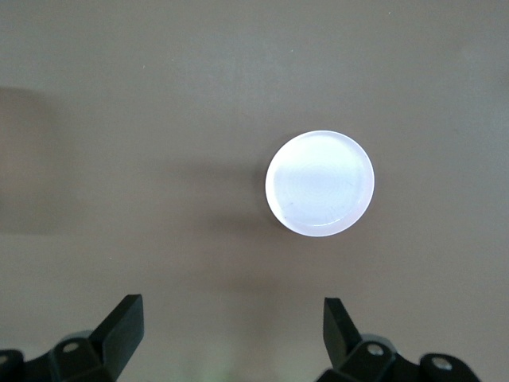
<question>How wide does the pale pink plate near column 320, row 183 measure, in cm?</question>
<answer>18.5 centimetres</answer>
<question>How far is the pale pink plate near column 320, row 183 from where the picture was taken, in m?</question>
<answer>0.535 metres</answer>
